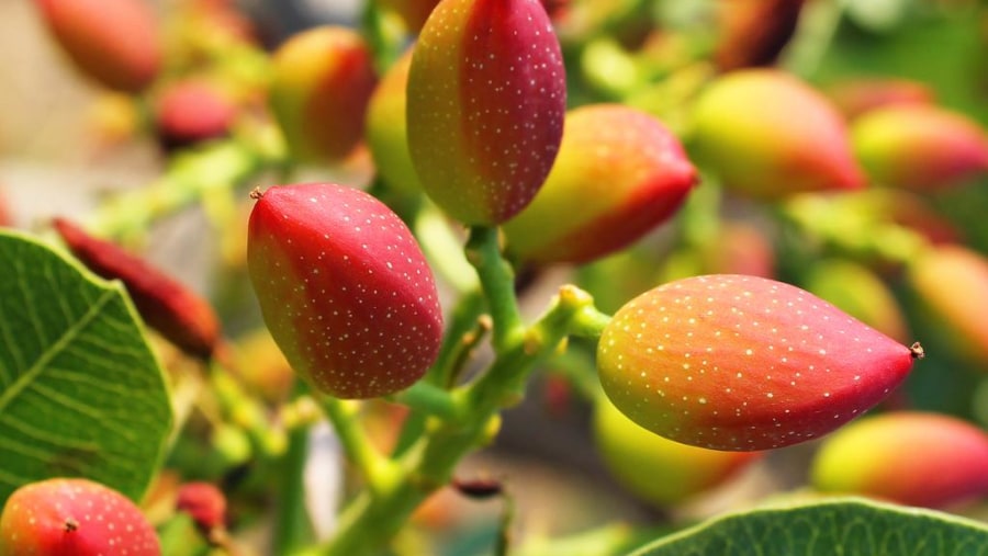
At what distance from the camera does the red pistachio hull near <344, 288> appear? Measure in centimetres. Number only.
12.0
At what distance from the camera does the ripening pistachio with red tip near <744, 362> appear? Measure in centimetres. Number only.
12.0
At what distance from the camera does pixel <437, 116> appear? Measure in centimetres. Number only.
13.1
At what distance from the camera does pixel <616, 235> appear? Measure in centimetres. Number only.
14.6
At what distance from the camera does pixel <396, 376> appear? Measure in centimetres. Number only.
12.6
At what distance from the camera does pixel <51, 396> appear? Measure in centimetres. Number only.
14.5
